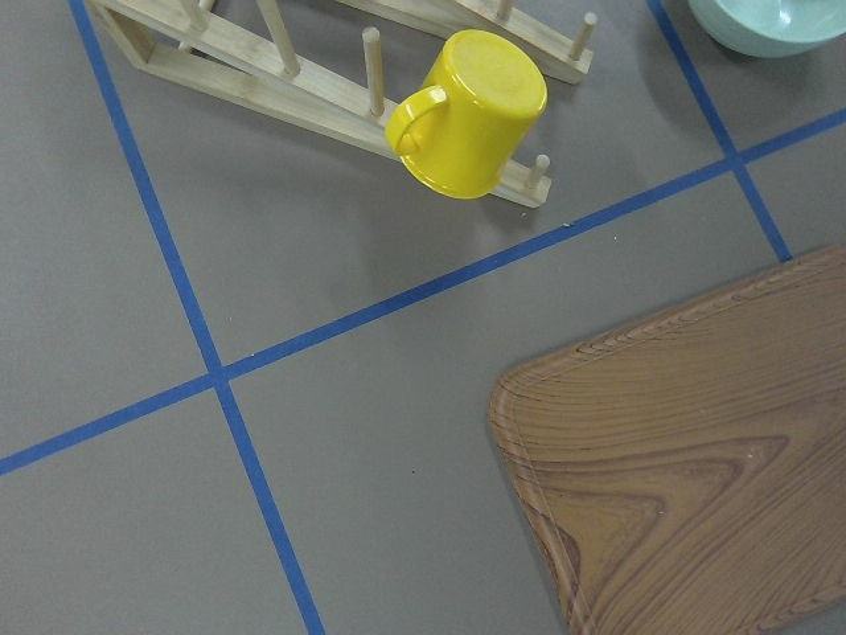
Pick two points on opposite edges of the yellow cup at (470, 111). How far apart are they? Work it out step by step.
Real span ≈ 9.1 cm
Edge pixels: (422, 181), (516, 47)
Span in the image = √((516 − 422)² + (181 − 47)²) = 164 px
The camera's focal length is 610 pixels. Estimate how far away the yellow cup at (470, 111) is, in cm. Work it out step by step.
Distance = focal length × real span / span in the image = 610 × 9.1 / 164 = 33.8 cm
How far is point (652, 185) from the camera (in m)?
0.439
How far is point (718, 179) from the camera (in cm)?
44.2
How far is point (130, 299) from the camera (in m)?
0.413
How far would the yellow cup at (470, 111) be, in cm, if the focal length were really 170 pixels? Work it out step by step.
Distance = focal length × real span / span in the image = 170 × 9.1 / 164 = 9.4 cm
